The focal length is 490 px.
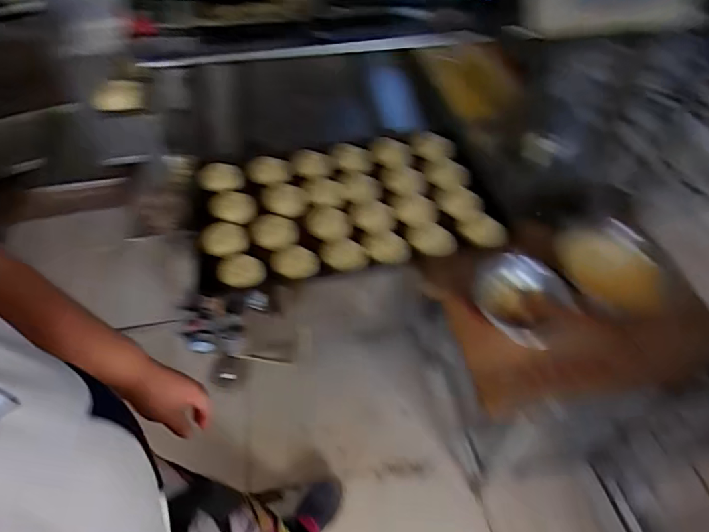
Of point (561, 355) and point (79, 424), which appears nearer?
point (79, 424)

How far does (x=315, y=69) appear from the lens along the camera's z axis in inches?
57.39

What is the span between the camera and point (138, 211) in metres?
1.008

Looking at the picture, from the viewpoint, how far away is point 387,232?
3.136ft

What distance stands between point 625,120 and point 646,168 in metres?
0.255

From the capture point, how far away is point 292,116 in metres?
1.552

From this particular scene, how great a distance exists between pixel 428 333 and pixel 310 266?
581 millimetres

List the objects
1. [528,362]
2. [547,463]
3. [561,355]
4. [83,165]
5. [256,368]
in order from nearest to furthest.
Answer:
[528,362] < [561,355] < [547,463] < [256,368] < [83,165]

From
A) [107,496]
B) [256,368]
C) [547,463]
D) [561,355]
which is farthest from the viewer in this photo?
[256,368]

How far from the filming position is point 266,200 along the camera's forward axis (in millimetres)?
1050

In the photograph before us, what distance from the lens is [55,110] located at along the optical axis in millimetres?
1862

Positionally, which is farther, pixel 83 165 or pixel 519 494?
pixel 83 165

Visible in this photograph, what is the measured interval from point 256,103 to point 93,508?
151.1 centimetres

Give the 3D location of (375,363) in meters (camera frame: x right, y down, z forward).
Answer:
(0.060, 0.280, 1.411)

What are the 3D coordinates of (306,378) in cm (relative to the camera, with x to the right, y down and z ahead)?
(-14.1, 33.2, 145.6)

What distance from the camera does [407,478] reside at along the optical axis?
131.8 centimetres

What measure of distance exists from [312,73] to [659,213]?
4.670ft

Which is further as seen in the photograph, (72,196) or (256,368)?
(72,196)

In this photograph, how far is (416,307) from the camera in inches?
53.62

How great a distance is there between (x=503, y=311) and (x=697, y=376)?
0.364 metres

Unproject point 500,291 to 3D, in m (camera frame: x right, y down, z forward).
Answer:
(0.300, 0.053, 1.012)

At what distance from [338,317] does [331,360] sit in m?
0.126

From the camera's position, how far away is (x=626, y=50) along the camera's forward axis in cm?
99.1
